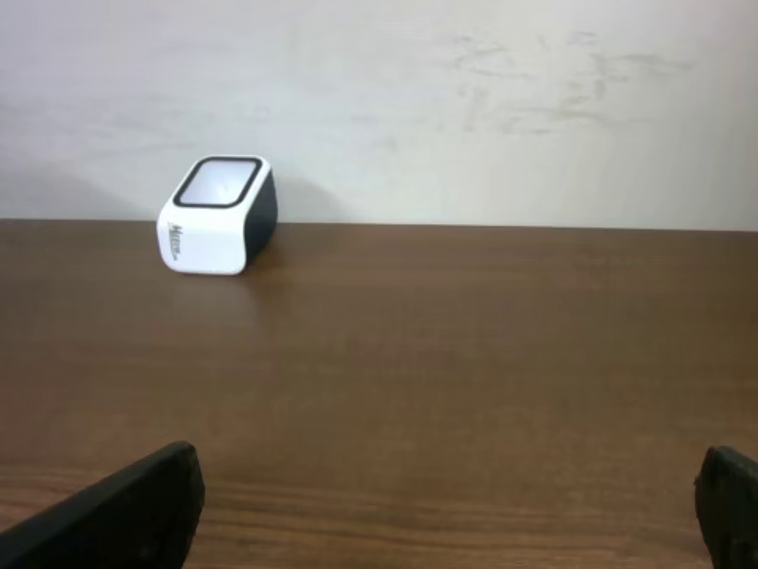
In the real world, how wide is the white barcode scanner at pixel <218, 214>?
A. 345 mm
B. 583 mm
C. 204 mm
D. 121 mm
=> D. 121 mm
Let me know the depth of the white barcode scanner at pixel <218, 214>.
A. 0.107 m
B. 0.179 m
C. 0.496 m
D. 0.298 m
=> C. 0.496 m
